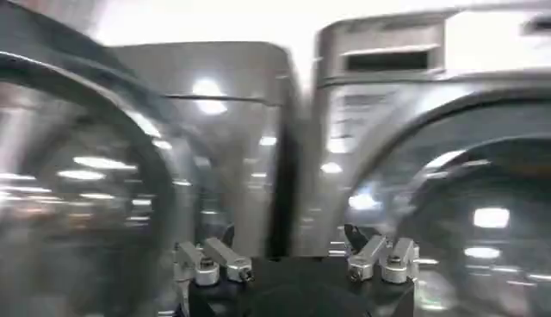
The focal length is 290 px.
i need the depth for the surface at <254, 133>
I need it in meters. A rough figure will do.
0.54 m.
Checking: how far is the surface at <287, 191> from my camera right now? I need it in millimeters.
543 mm.
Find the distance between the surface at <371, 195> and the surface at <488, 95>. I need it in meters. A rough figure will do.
0.23 m.
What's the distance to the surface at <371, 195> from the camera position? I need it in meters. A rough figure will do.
0.44 m.
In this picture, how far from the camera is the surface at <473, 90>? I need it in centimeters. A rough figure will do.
42 cm.
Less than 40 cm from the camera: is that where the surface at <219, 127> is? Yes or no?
No.
